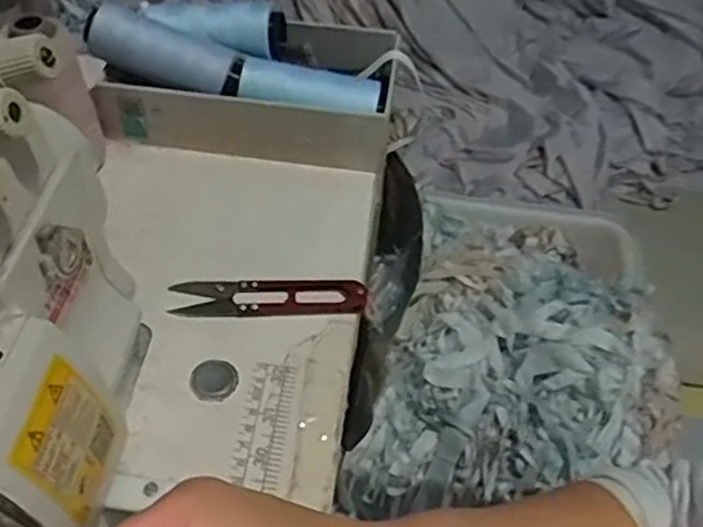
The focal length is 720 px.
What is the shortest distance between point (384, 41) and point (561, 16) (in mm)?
1953

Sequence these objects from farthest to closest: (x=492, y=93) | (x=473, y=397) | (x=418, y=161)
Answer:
(x=492, y=93) > (x=418, y=161) > (x=473, y=397)

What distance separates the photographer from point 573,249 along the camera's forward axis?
3.982 feet

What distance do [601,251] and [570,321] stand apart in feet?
1.239

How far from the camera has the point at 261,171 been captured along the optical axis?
1.750 feet

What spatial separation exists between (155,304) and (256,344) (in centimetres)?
6.9

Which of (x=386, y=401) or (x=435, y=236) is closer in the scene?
(x=386, y=401)

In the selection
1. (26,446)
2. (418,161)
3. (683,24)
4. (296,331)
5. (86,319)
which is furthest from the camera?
(683,24)

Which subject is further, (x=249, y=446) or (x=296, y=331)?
(x=296, y=331)

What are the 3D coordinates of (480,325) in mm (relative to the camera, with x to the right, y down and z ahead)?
(154, 74, 878)

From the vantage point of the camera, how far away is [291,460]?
1.239 feet

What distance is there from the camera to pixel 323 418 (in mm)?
397

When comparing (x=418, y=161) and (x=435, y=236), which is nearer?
(x=435, y=236)

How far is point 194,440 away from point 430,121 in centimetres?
165.5

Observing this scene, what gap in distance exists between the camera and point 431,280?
89.9 cm

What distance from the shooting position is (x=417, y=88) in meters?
1.964

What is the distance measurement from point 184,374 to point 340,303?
0.338ft

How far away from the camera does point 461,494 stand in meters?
0.840

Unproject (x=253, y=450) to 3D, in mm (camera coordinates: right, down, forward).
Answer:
(-52, 99, 381)

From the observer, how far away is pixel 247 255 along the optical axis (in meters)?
0.477

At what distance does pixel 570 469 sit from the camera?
80.4cm

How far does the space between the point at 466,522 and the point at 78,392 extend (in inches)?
6.80

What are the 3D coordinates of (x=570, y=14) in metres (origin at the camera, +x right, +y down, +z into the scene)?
(0.692, -0.789, 2.332)
